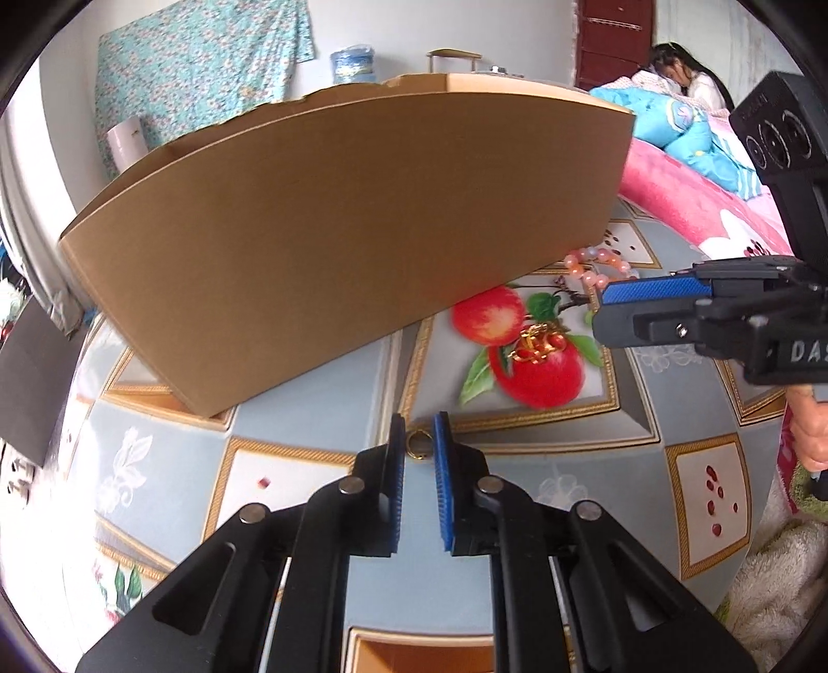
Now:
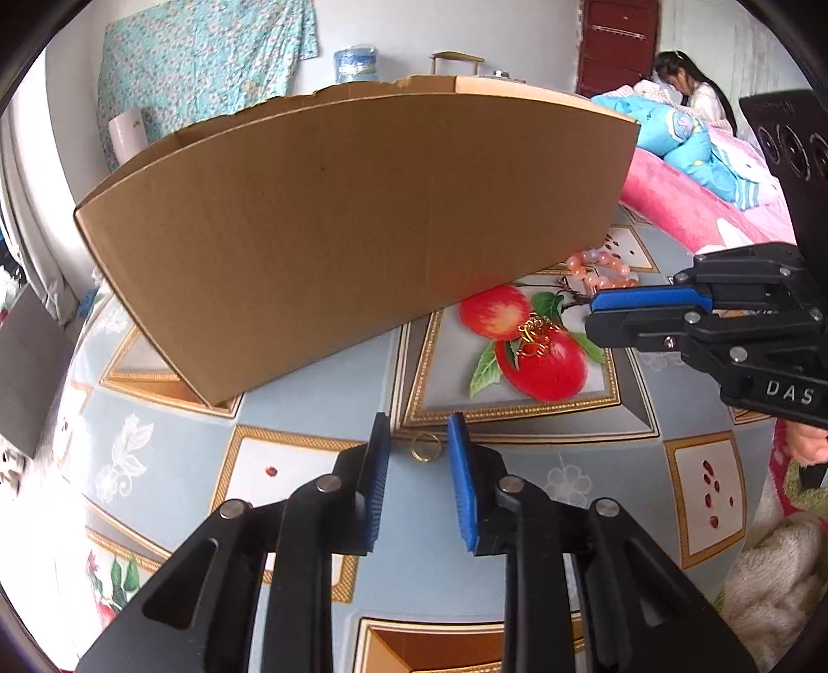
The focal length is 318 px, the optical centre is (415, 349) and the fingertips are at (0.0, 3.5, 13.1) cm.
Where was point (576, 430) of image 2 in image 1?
[572, 438]
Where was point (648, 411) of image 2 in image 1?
[649, 415]
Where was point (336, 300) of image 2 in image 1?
[319, 311]
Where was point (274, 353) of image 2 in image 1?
[264, 365]
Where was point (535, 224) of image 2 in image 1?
[527, 223]
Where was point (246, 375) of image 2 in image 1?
[238, 387]
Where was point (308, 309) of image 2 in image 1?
[292, 322]
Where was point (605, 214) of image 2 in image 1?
[604, 208]
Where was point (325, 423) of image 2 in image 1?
[316, 435]
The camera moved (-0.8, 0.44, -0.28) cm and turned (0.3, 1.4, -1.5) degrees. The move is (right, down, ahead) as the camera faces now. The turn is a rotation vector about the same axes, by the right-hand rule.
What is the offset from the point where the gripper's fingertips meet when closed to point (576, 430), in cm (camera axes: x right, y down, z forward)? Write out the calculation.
In image 1: (572, 438)
Lens distortion: large, but it has little effect on this depth
Without the rotation = (572, 438) rotated by (-0.3, -1.4, 1.5) degrees = (560, 443)
Shift in x = 560 - 576 = -16 px
Pixels from centre = 560 - 415 = 145 px
Depth = (focal length * move right - pixels from centre * move ahead) / shift = (318 * (-0.8) - 145 * (-0.28)) / (-16) = (-254.4 - (-40.6)) / (-16) = -213.8 / (-16) = 13.4 cm
Right of the camera: about 7.7 cm
Down from the camera: about 3.8 cm
From the fingertips = (right, down, depth) - fingertips = (7.7, 3.8, 13.4) - (0.0, 3.5, 13.1) = (7.7, 0.3, 0.3) cm
Between the fingers? no
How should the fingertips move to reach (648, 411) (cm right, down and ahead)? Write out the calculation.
In image 1: (649, 415)
Lens distortion: too large to triangulate
Depth: about 12.7 cm
Right of the camera: about 11.8 cm
Down from the camera: about 3.1 cm
From the fingertips = (right, down, depth) - fingertips = (11.8, 3.1, 12.7) - (0.0, 3.5, 13.1) = (11.8, -0.4, -0.4) cm
Between the fingers? no
